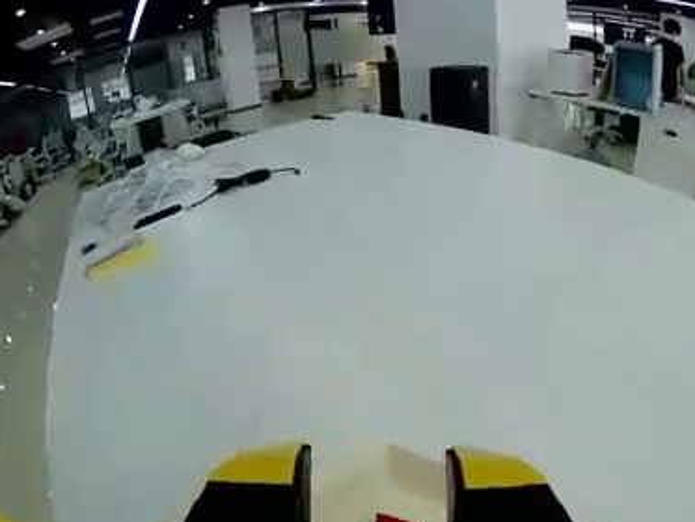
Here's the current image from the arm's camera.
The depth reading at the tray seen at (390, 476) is 257mm.
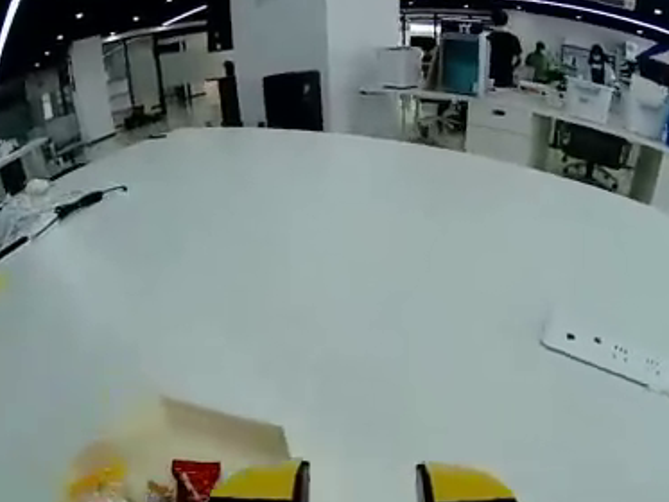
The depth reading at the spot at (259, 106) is 3025mm.
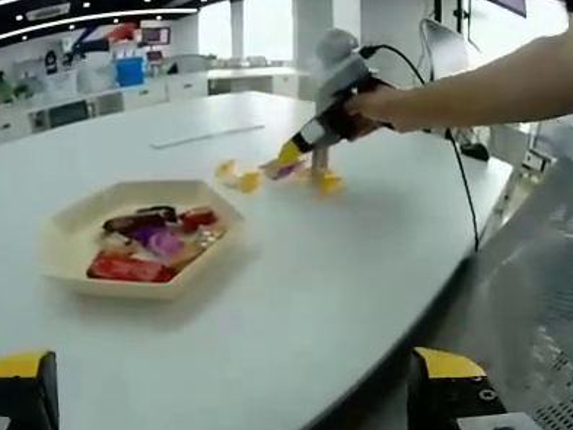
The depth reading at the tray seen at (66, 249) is 262mm.
